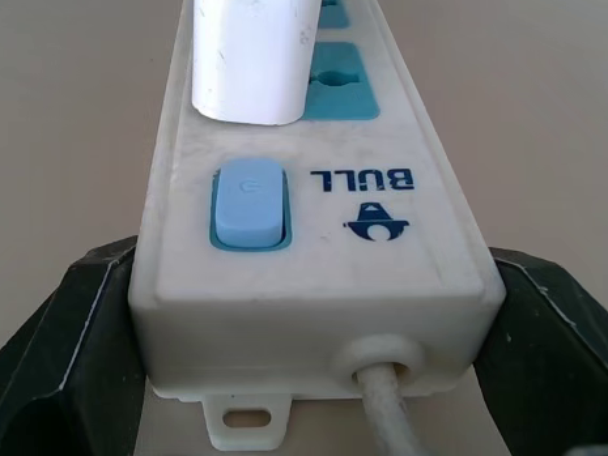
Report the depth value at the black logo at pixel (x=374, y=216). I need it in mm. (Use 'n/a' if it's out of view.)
84
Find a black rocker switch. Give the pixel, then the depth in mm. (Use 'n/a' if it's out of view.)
n/a
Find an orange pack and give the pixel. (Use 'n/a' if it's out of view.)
n/a
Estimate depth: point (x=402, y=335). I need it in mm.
79
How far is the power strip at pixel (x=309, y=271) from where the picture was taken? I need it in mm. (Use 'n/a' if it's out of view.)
76
